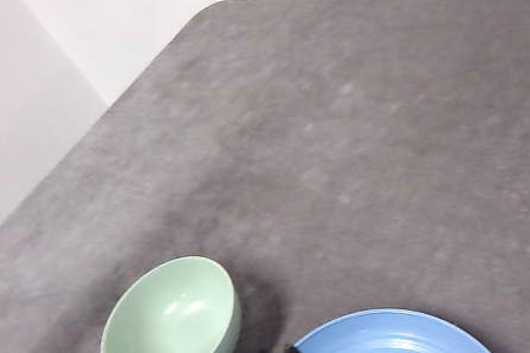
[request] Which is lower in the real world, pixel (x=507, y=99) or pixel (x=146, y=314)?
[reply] Pixel (x=507, y=99).
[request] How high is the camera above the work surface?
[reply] 0.392 m.
